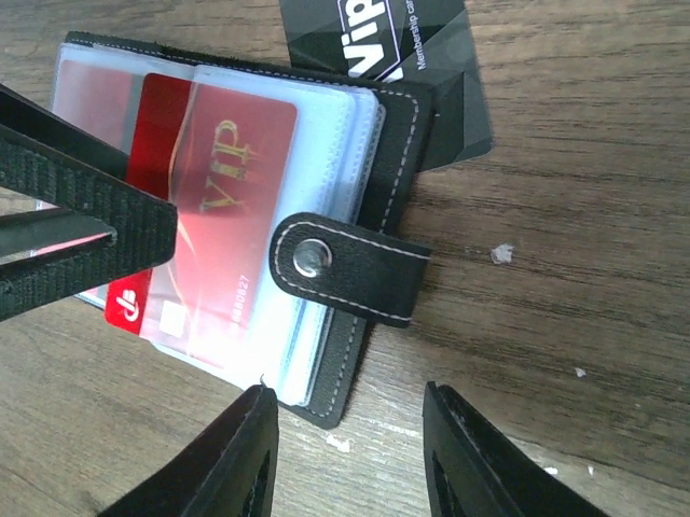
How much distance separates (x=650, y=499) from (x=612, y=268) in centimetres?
5.6

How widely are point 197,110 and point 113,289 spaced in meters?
0.070

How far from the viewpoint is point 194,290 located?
13.7cm

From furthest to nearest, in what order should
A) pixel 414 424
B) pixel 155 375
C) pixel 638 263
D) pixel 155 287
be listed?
pixel 155 375, pixel 155 287, pixel 414 424, pixel 638 263

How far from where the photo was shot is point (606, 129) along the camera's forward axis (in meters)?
0.101

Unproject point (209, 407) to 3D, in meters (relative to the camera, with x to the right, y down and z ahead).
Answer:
(-0.049, 0.055, 0.154)

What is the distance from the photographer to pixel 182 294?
0.139 metres

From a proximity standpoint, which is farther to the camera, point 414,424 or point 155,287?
point 155,287

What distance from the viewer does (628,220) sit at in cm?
10.0

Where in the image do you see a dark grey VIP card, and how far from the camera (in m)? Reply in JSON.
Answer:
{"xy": [453, 97], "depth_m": 0.114}

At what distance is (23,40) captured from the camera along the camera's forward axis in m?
0.188

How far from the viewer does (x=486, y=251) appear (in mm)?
113

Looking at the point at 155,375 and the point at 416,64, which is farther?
the point at 155,375

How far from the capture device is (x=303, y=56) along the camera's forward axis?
0.132 m

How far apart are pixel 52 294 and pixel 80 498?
144mm

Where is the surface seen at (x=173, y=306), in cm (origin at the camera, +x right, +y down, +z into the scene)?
(-5.7, 1.6, 14.1)

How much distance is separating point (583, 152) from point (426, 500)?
10.5 cm

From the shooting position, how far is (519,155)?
0.357 feet
